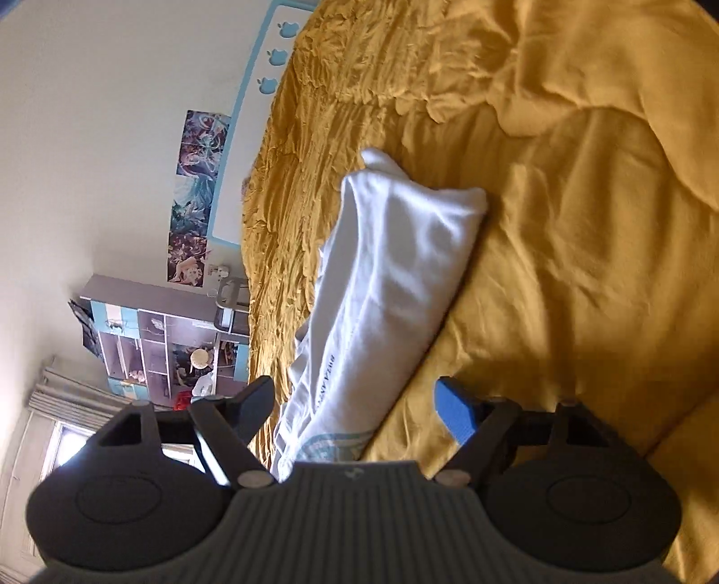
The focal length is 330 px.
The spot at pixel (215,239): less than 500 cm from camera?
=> Yep
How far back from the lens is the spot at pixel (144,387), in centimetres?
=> The spot at pixel (144,387) sits about 248.8 cm away.
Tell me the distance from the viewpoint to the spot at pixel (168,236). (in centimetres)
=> That's 196.2 cm.
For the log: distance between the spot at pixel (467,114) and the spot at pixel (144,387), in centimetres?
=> ~313.1 cm
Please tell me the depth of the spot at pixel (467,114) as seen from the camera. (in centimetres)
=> Somewhere near 19.6 cm.
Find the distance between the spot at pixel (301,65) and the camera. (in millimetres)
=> It's about 1209 mm away.
